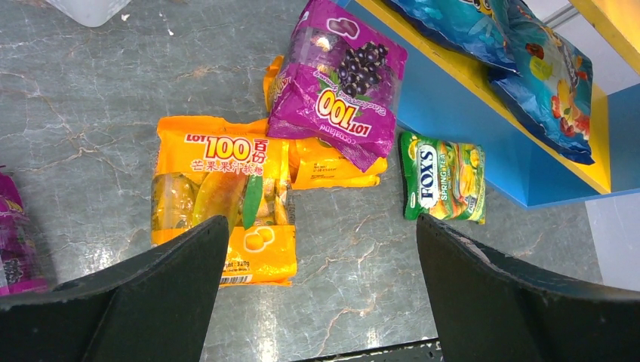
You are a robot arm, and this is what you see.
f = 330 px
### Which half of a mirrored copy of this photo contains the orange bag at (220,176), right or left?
right

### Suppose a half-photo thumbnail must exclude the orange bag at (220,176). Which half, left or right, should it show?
right

